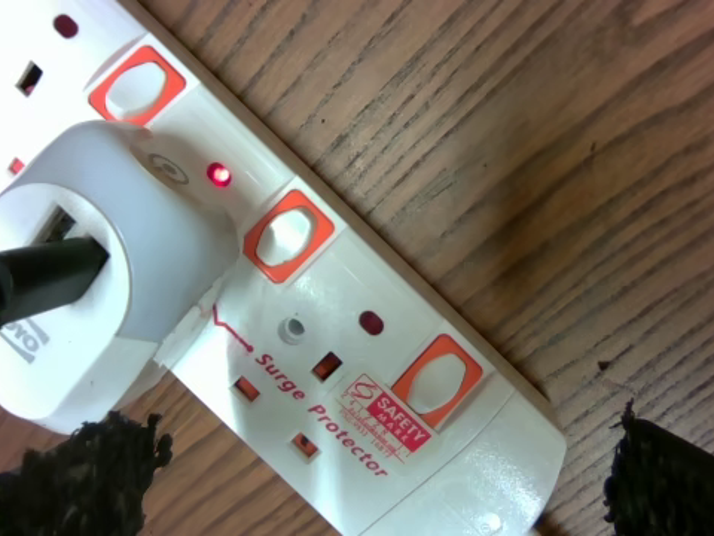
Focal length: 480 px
the spot at pixel column 568, row 484 / the spot at pixel column 214, row 487 distance (inches) ... 4.7
farther one between the spot at pixel column 568, row 484 and the spot at pixel column 118, row 471 ... spot at pixel column 568, row 484
viewer distance to the spot at pixel column 528, row 308 (inches) ... 5.4
